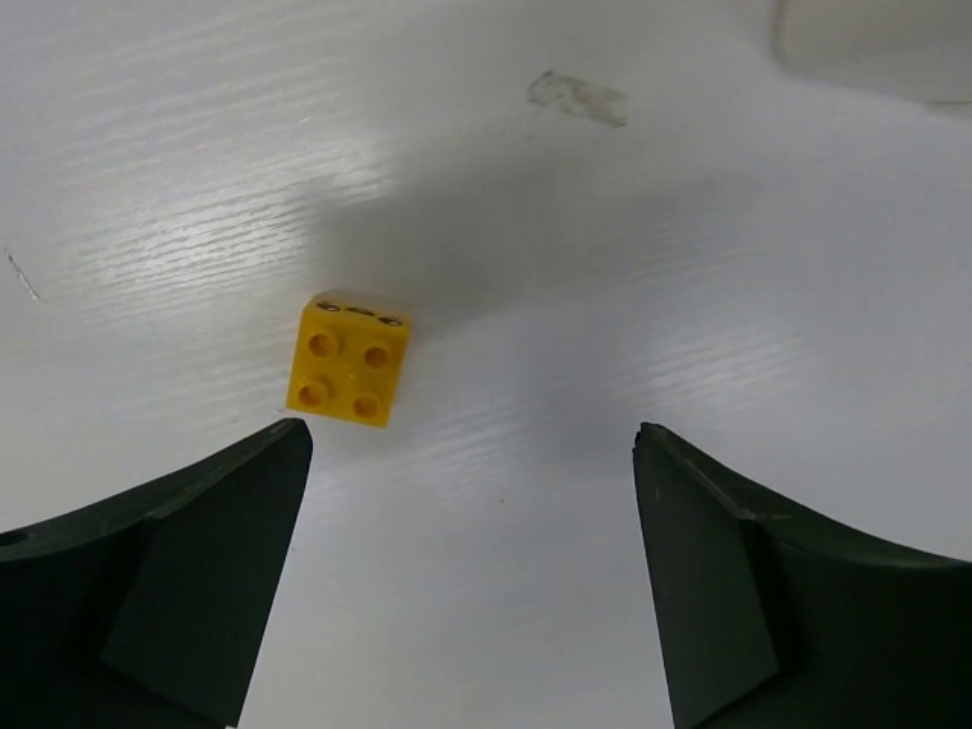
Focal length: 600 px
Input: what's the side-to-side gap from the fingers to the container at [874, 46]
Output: With respect to the gripper tips, the lateral displacement of the container at [874, 46] is 12.2 cm right.
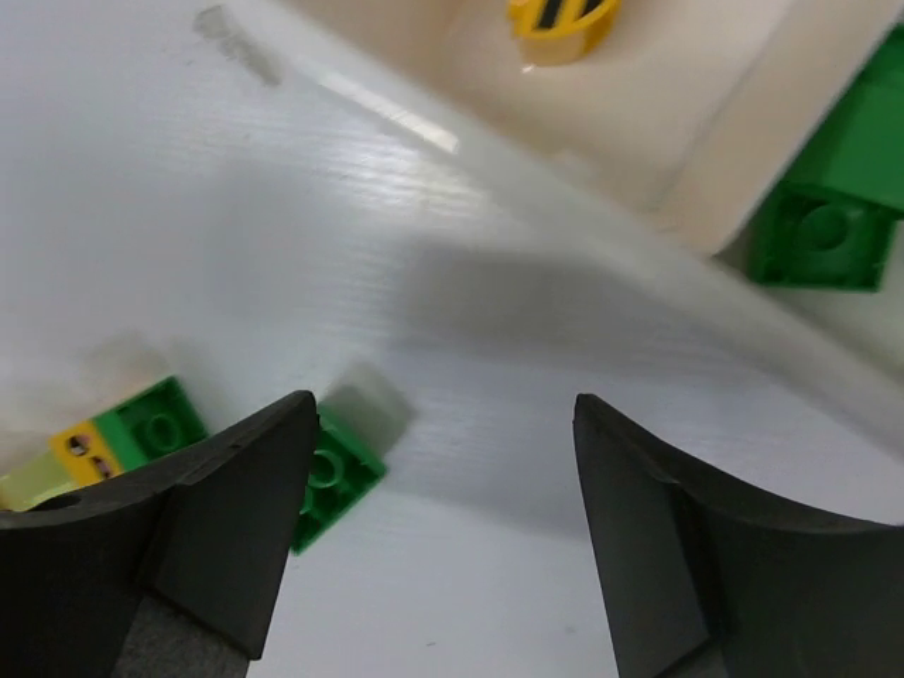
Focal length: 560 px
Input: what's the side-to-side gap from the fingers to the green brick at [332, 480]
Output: With respect to the gripper tips, the lateral displacement of the green brick at [332, 480] is 3.6 cm left.
